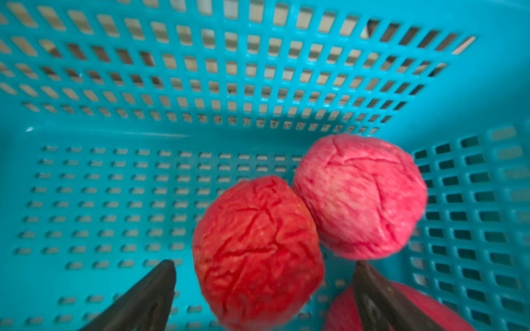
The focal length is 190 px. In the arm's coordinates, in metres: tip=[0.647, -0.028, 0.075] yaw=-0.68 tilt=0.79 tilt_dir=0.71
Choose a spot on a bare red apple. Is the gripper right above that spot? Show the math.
Bare red apple: pixel (258, 251)
Going straight down, the gripper lands at: (264, 268)
Gap right in the image ≈ -0.006 m
Gap up in the image ≈ 0.009 m
Image right, in the arm's axes = (cos(yaw), sin(yaw)) = (cos(-0.68), sin(-0.68)) = (0.778, -0.629)
Image up, in the arm's axes = (-sin(yaw), cos(yaw)) = (0.629, 0.778)
Move = gap right * image right + gap up * image up = -0.006 * (0.778, -0.629) + 0.009 * (0.629, 0.778) = (0.001, 0.011) m
Target = tip + move = (0.647, -0.028) + (0.001, 0.011) = (0.648, -0.017) m
Length of the move = sqrt(0.001^2 + 0.011^2) = 0.011 m
Lined up (within 0.02 m)? 0.011 < 0.02, so yes
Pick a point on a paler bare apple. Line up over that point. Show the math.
Paler bare apple: pixel (358, 197)
Going straight down, the gripper lands at: (264, 268)
Gap right in the image ≈ 0.042 m
Gap up in the image ≈ 0.031 m
Image right, in the arm's axes = (cos(yaw), sin(yaw)) = (cos(-0.68), sin(-0.68)) = (0.778, -0.629)
Image up, in the arm's axes = (-sin(yaw), cos(yaw)) = (0.629, 0.778)
Move = gap right * image right + gap up * image up = 0.042 * (0.778, -0.629) + 0.031 * (0.629, 0.778) = (0.052, -0.002) m
Target = tip + move = (0.647, -0.028) + (0.052, -0.002) = (0.699, -0.030) m
Length of the move = sqrt(0.052^2 + (-0.002)^2) = 0.052 m
Lined up to begin with (within 0.02 m)? 0.052 >= 0.02, so no
